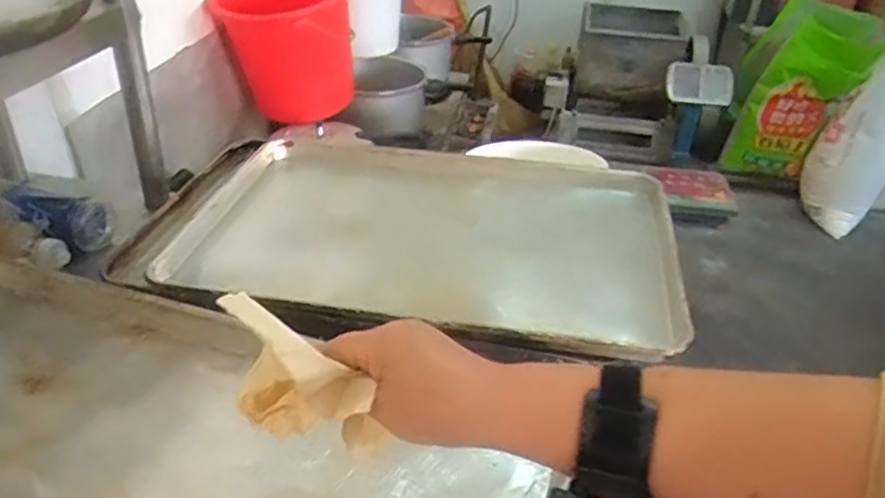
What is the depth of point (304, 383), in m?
0.38
